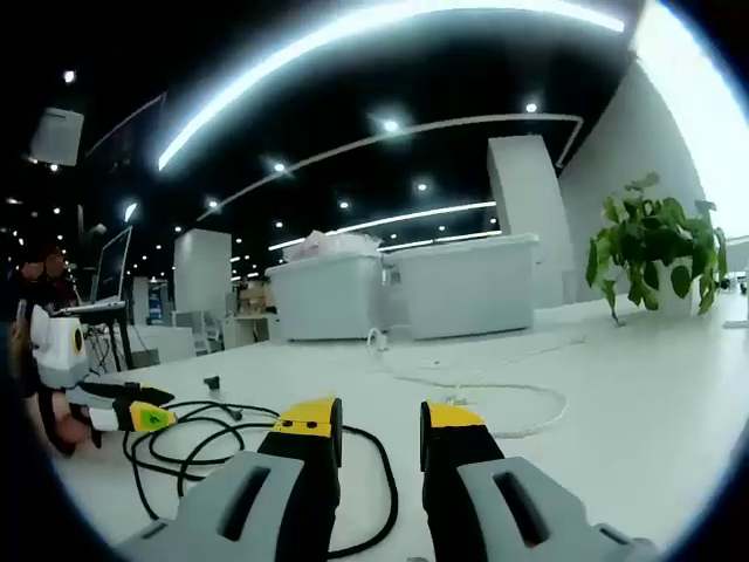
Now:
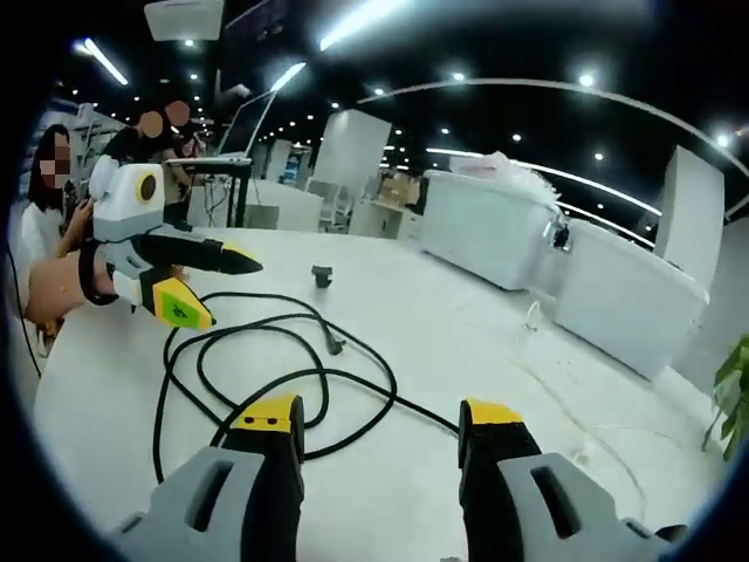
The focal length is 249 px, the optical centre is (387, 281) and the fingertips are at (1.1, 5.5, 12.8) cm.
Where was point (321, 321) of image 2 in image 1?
[220, 405]
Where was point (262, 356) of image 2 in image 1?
[189, 434]
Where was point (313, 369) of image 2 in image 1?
[224, 430]
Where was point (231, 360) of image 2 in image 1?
[170, 442]
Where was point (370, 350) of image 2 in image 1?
[261, 409]
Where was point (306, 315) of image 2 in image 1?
[208, 407]
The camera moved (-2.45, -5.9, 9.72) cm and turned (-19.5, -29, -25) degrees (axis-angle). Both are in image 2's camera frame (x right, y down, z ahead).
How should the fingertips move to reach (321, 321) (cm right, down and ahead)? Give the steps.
Match in image 1: (220, 405)
Lens distortion: too large to triangulate
Estimated depth ~ 26.3 cm
Right of the camera ~ -7.2 cm
Down from the camera ~ 4.3 cm
Offset = (right, down, depth) - fingertips = (-7.2, 4.3, 26.3) - (1.1, 5.5, 12.8) = (-8.3, -1.2, 13.5) cm
Would the fingertips close on that exact spot? no
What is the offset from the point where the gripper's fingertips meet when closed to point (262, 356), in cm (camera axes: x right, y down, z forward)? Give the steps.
Match in image 1: (189, 434)
Lens distortion: too large to triangulate
Estimated depth ~ 19.1 cm
Right of the camera ~ -11.0 cm
Down from the camera ~ 6.6 cm
Offset = (right, down, depth) - fingertips = (-11.0, 6.6, 19.1) - (1.1, 5.5, 12.8) = (-12.1, 1.1, 6.3) cm
Would the fingertips close on that exact spot? no
